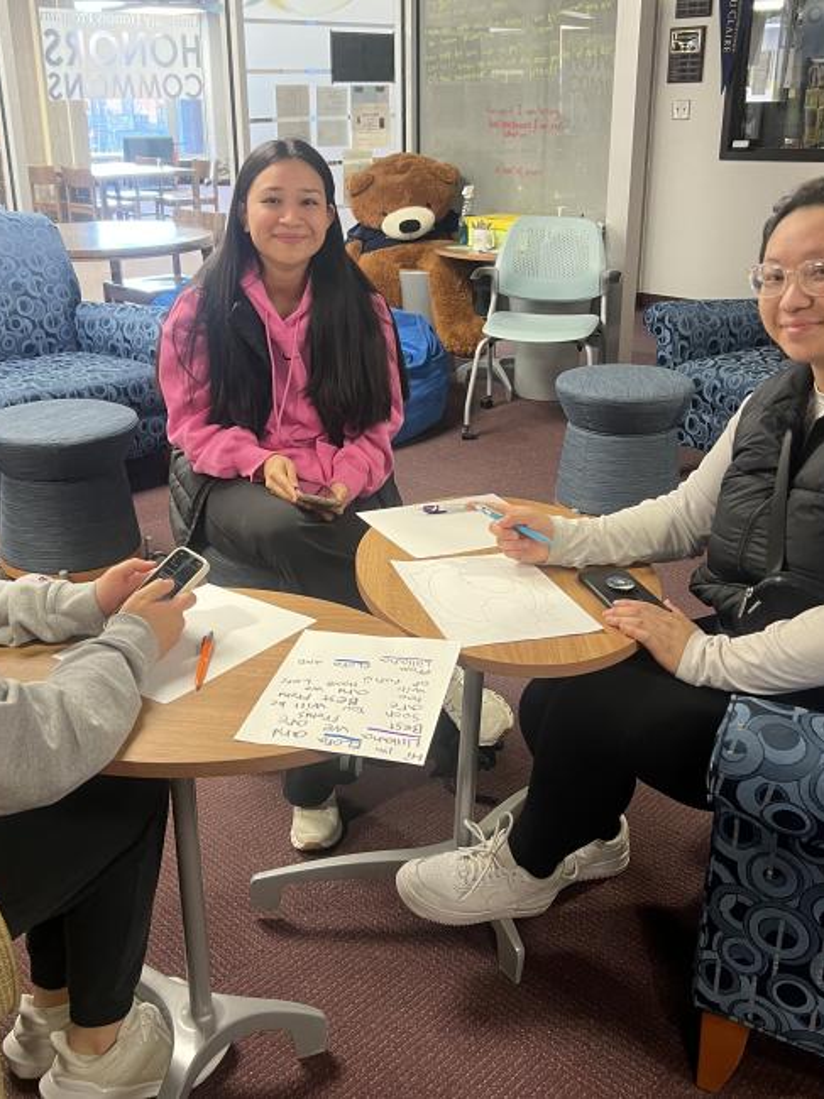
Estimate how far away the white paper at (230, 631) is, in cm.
139.3
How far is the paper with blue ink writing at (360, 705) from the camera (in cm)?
123.0
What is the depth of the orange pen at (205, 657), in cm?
131.5
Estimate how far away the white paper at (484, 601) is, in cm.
151.4
